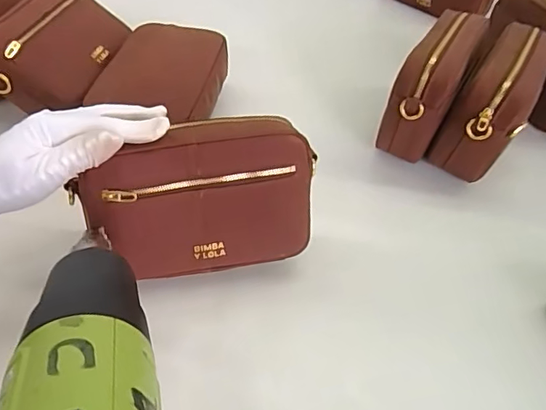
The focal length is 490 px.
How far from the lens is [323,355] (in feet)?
1.37

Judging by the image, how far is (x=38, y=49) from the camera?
520 millimetres

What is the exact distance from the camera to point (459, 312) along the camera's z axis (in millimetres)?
460

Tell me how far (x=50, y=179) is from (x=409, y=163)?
0.40 meters

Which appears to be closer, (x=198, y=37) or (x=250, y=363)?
(x=250, y=363)

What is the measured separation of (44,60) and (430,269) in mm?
461

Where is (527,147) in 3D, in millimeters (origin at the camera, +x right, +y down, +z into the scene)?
(311, -70, 619)

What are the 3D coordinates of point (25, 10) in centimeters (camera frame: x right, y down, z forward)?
(-28.0, -22.0, 53.7)

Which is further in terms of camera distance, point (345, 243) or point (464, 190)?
point (464, 190)

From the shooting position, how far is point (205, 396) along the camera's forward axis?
375 mm

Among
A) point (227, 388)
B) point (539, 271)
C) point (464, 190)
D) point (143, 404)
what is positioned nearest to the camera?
point (143, 404)

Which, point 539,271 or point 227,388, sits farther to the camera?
point 539,271

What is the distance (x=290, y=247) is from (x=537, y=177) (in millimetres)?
331

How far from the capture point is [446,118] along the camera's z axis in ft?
1.73

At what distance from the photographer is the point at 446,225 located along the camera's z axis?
523mm

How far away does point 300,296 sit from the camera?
44.8cm

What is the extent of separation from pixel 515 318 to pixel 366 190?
0.627 ft

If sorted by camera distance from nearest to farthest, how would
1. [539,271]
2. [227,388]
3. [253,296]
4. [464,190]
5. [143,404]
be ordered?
[143,404] < [227,388] < [253,296] < [539,271] < [464,190]

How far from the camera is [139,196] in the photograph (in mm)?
379

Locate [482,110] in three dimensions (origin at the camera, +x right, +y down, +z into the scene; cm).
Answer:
(20.8, -9.4, 50.0)

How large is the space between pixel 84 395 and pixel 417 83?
0.44 metres

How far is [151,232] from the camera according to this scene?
0.40 m

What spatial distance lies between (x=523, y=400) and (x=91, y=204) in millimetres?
378
